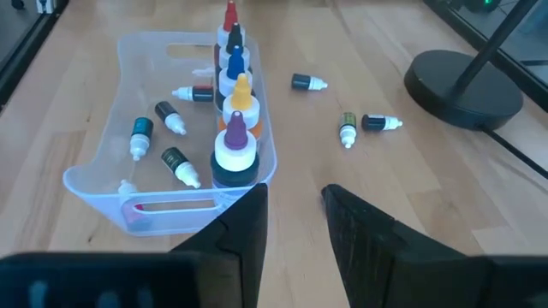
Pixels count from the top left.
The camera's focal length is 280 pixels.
### After a horizontal flip of this photo, the white cap at (185, 171) would be on which side of the gripper: right or left?
a: left
b: right
b: right

### Which way, right or left, should a helper shove the bottle at (143, 125), as seen by the camera, so the gap between it and the gripper grows?
a: left
b: right
a: left

### If this image were split down the middle into two tiles, which tile would lack the bottle at (143, 125), left or right?
a: right
b: left
a: right

### Is the white cap at (185, 171) closer to the image's left edge than to its right edge?
a: yes
b: no
a: yes

